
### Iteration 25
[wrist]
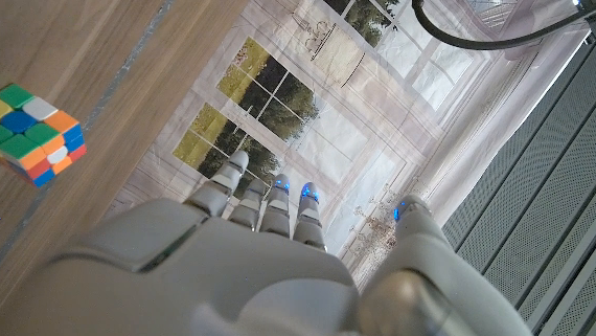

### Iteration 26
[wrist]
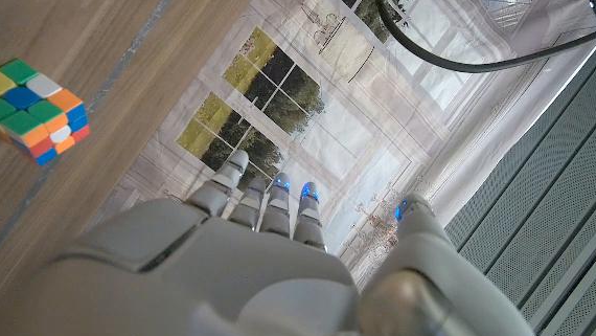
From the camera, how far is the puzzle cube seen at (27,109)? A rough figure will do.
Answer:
21 cm
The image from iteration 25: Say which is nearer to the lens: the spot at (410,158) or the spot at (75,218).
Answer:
the spot at (75,218)
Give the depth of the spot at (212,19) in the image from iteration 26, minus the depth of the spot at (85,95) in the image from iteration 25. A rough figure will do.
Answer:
18 cm
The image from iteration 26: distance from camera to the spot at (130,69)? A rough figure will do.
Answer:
36 cm
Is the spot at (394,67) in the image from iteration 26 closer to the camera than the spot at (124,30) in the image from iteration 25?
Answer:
no
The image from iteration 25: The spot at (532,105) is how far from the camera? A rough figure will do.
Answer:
74 cm
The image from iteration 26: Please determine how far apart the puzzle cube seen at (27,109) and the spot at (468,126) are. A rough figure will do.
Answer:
91 cm
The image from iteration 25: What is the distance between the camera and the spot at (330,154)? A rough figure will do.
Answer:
67 cm
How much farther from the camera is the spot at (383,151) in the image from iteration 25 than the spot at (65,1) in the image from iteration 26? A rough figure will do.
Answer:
47 cm
